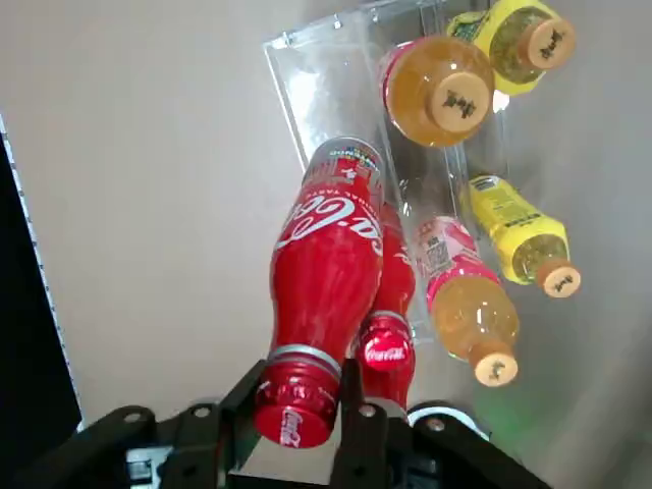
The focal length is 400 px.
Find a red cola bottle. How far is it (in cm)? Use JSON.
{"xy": [326, 255], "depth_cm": 15.9}
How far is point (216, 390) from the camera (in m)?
0.706
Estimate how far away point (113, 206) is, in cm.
56.0
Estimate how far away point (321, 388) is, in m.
0.125
